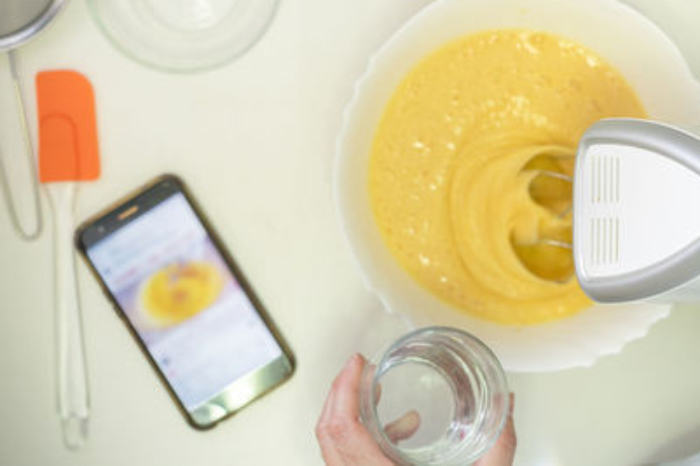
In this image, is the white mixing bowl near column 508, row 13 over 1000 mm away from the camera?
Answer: no
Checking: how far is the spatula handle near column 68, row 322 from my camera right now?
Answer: approx. 685 mm
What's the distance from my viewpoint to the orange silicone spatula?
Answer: approx. 682 mm
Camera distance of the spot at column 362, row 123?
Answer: approx. 658 mm
